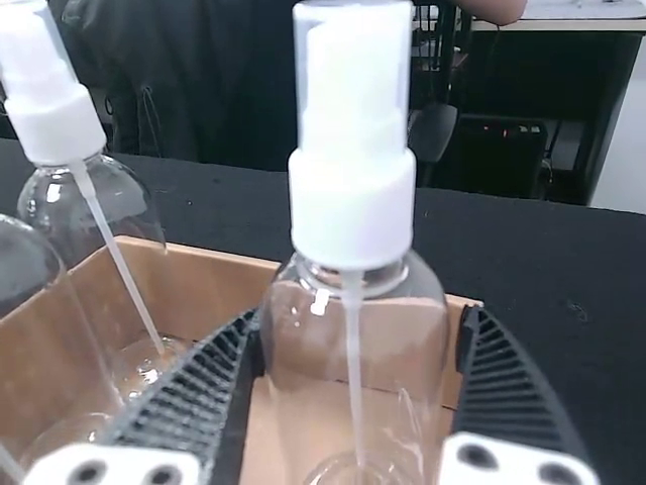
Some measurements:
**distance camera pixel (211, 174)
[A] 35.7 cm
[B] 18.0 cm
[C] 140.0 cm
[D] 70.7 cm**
A

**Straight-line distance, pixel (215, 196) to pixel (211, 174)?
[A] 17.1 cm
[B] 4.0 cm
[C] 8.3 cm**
B

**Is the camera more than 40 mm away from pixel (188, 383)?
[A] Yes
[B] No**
A

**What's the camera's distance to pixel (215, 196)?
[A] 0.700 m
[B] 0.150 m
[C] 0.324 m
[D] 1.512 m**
C

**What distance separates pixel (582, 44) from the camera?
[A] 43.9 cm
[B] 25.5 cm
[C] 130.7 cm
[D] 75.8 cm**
C

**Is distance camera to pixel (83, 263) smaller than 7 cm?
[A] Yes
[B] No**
B

